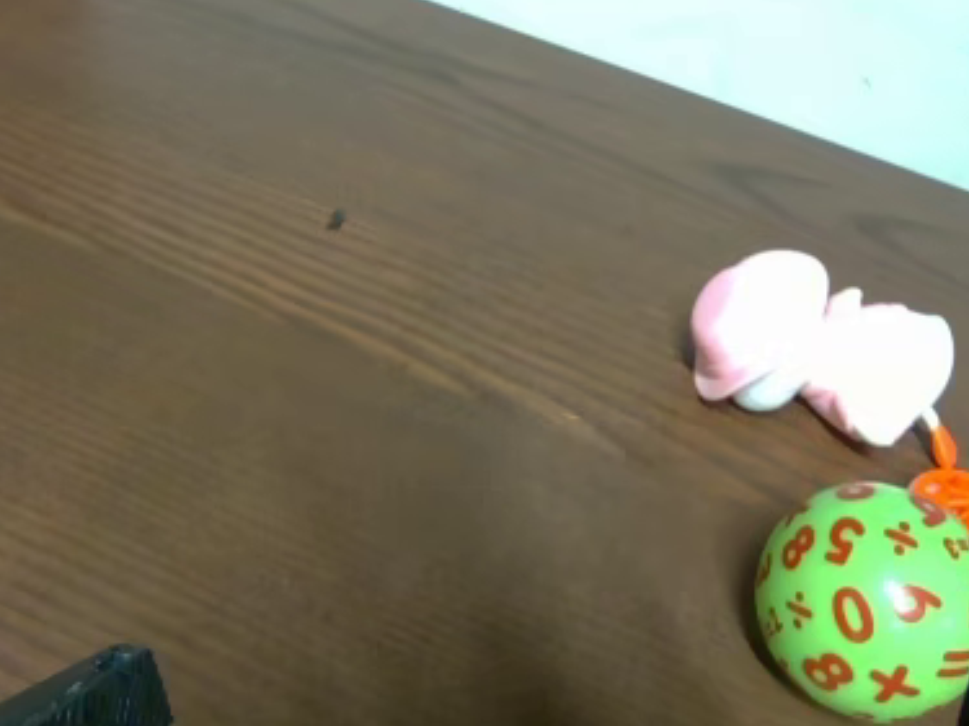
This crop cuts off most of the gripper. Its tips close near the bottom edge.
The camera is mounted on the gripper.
In which lateral direction, left or right, does the green ball at (879, 611) sit relative to the gripper? right
Tell me whether the pale pink toy at (791, 342) is left or right of the end effector. right
